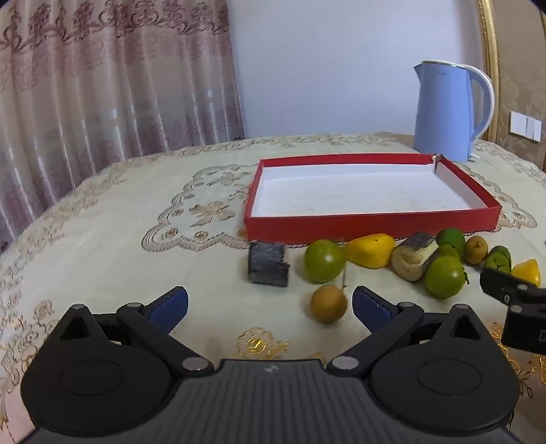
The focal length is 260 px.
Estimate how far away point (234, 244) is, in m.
0.27
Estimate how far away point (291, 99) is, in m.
1.22
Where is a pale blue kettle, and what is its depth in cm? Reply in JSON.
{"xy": [446, 130], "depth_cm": 44.0}
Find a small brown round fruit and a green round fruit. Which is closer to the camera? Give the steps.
Small brown round fruit: pixel (328, 301), depth: about 16.6 cm
Green round fruit: pixel (325, 258), depth: about 19.9 cm
Depths: 16.6 < 19.9
Answer: small brown round fruit
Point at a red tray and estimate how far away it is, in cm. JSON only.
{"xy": [304, 199], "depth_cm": 34.0}
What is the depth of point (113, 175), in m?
0.58
